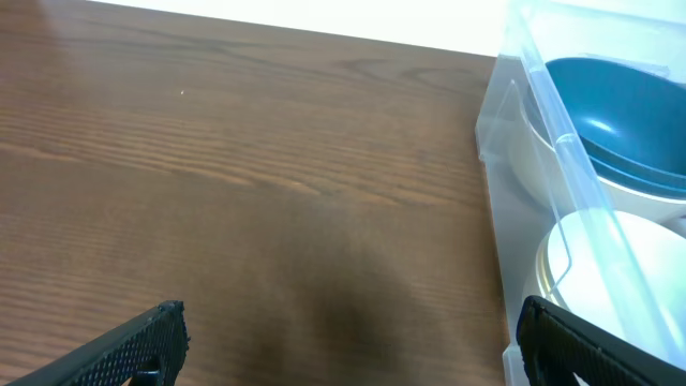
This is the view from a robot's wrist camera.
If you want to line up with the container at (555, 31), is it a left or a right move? Right
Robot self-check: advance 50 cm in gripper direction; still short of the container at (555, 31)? No
